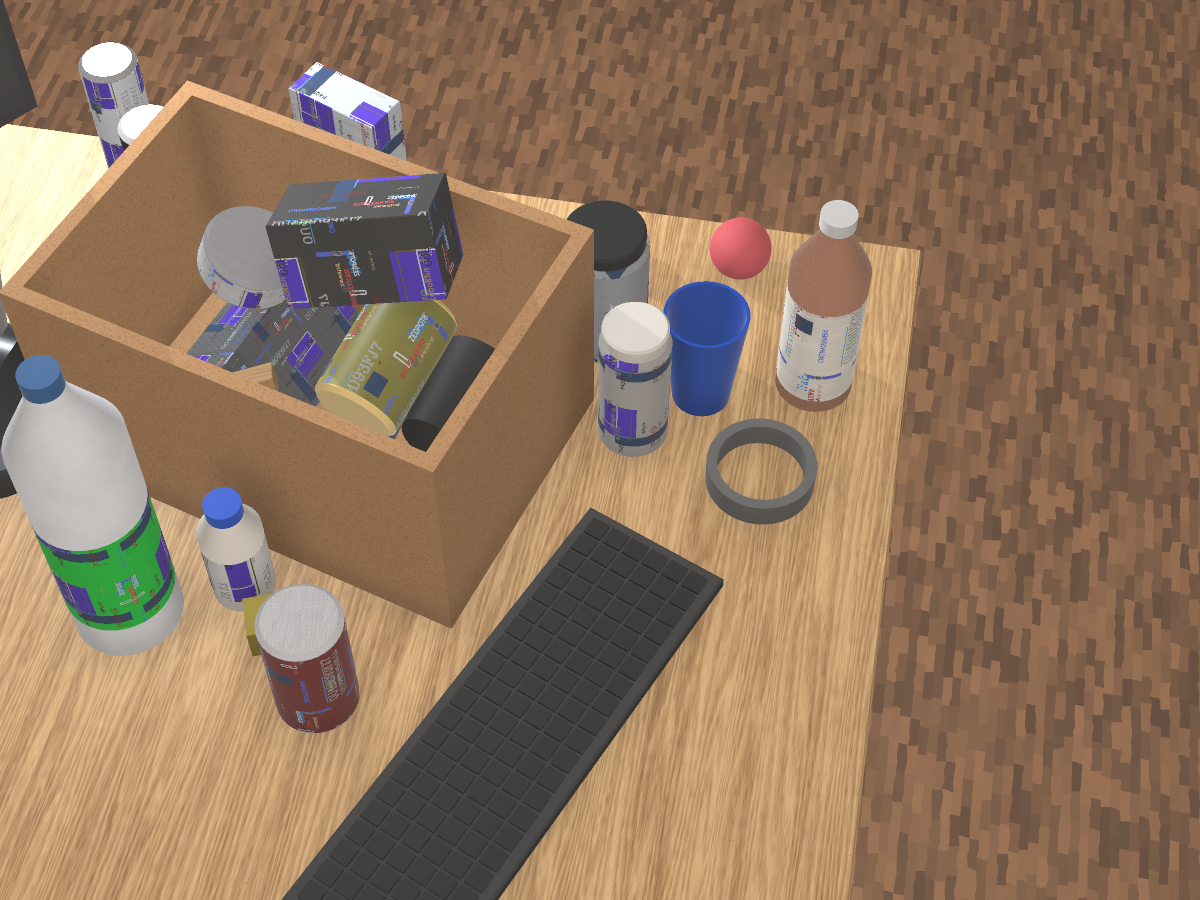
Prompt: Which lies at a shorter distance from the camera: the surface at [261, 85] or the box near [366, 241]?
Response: box near [366, 241]

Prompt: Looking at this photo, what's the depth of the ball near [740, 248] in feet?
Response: 5.5

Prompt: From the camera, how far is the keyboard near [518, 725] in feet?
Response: 4.7

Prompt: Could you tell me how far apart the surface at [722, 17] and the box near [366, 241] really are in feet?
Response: 6.7

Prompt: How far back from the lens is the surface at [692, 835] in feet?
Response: 4.6

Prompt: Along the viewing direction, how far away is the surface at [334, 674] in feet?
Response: 4.6

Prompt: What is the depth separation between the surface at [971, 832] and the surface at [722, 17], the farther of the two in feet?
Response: 3.0

